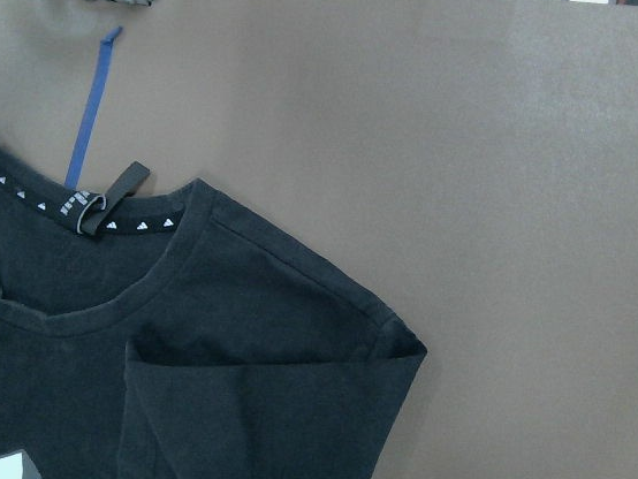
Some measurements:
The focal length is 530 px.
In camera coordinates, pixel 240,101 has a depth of three hundred forty-five millimetres.
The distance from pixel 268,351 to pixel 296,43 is one hundred ninety-six millimetres.
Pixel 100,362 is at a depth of three hundred thirty-four millimetres.
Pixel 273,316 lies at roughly three hundred eighteen millimetres from the camera.
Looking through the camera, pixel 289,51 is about three hundred forty-three millimetres away.
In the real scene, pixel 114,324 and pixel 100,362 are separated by twenty-six millimetres, point to point.
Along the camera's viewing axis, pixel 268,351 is three hundred sixteen millimetres out.
